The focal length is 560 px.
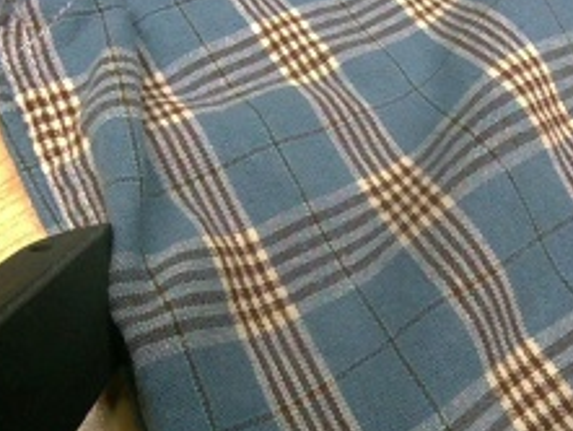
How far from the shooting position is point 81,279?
7.9cm

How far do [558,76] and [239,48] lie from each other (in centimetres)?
6.7

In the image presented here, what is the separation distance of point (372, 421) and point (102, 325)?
43 millimetres

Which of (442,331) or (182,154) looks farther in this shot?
(182,154)

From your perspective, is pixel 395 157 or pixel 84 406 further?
pixel 395 157

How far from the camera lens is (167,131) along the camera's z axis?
0.11 meters

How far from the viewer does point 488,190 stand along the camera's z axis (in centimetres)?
10.1

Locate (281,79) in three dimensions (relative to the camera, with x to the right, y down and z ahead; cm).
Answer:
(-0.1, -2.8, 11.8)

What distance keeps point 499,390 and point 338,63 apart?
0.236ft

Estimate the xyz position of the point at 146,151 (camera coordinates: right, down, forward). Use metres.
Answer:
(-0.027, -0.012, 0.113)

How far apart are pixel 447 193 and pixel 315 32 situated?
4.8cm

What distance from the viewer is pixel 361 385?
88 mm

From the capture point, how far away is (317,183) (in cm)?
10.6

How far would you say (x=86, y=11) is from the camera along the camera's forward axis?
0.13 m

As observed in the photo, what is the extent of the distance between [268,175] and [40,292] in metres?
0.05

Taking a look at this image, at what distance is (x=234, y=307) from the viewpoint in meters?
0.10

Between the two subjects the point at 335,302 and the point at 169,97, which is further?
the point at 169,97

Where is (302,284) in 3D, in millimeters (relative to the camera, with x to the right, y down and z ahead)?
(3, 12, 97)

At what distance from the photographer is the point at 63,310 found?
75mm

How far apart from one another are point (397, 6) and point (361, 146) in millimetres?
39

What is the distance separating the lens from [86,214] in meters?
0.11
